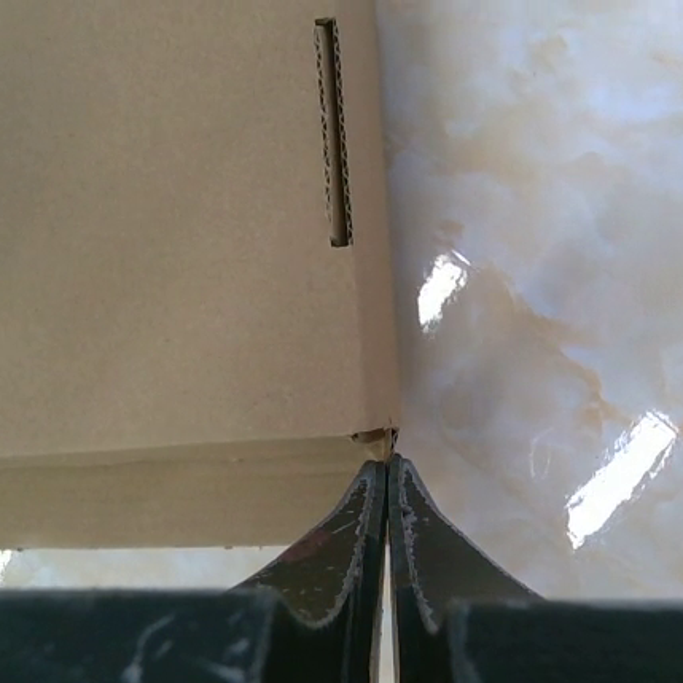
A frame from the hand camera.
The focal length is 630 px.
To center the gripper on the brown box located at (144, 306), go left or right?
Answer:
Left
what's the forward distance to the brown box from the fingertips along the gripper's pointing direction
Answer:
Roughly 2.4 cm
